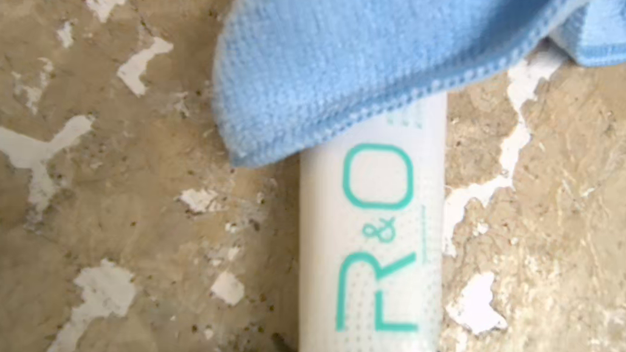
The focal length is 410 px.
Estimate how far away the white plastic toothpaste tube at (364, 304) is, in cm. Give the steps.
Real span ≈ 2.7 cm
Endpoints: (300, 303), (440, 306)
Span in the image = √((440 − 300)² + (306 − 303)²) = 140 px
Distance = focal length × real span / span in the image = 410 × 2.7 / 140 = 7.9 cm
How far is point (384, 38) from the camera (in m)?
0.08
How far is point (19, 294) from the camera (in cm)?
9.2
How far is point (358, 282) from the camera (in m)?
0.08
